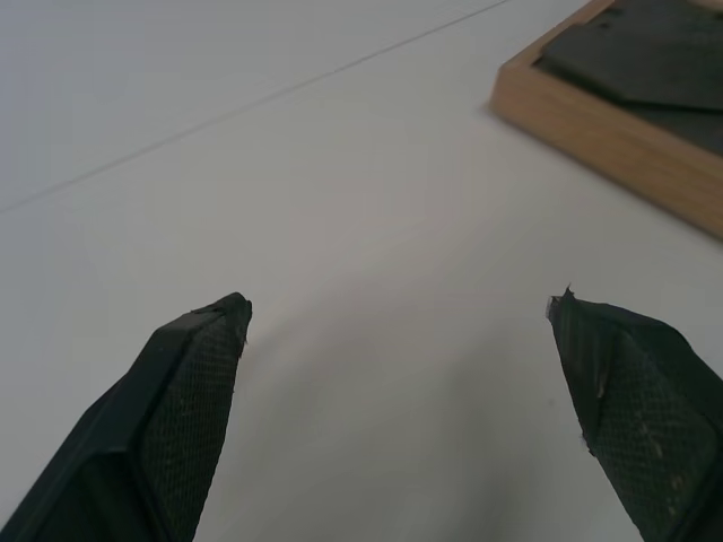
Pixel (122, 153) sits 20.4 cm from the camera.
The distance of pixel (651, 110) from pixel (168, 412) is about 21.2 cm.
By my estimate, pixel (590, 346) is 8.1 cm from the camera.
The camera sees pixel (651, 110) at a depth of 18.5 cm.
